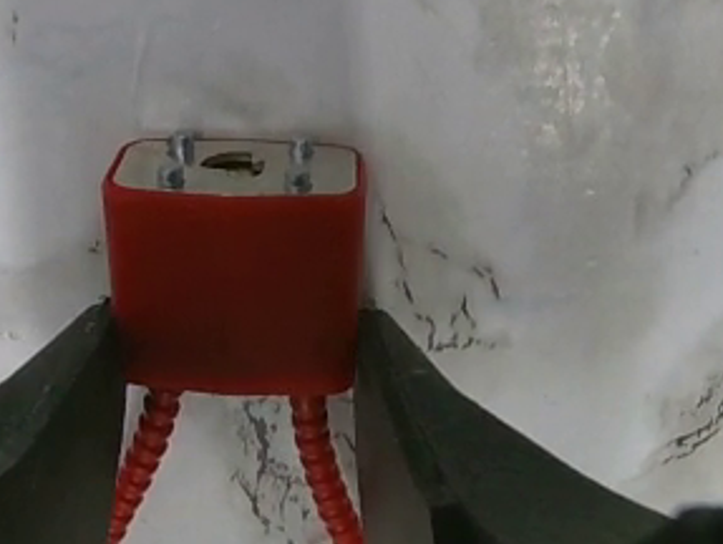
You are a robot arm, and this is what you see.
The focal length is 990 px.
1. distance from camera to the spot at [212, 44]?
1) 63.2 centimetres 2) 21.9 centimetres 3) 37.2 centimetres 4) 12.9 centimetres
4) 12.9 centimetres
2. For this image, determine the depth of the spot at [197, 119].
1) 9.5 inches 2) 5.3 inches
2) 5.3 inches
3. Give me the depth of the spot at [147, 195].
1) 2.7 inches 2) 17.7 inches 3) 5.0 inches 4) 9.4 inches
3) 5.0 inches
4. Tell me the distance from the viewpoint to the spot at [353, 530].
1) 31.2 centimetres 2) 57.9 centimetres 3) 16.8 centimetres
3) 16.8 centimetres
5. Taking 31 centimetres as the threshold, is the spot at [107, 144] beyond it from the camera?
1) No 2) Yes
1) No
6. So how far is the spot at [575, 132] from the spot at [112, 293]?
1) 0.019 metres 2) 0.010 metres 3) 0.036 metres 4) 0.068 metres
4) 0.068 metres
